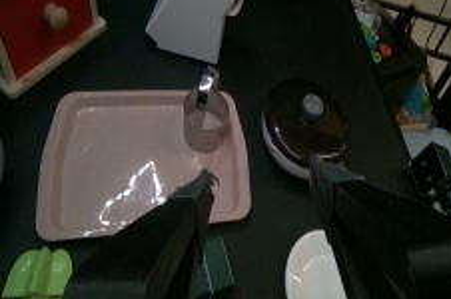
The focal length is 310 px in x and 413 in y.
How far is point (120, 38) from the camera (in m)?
0.413
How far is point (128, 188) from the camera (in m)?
0.310
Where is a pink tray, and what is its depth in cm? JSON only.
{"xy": [110, 158], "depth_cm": 32.1}
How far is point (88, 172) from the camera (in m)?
0.309
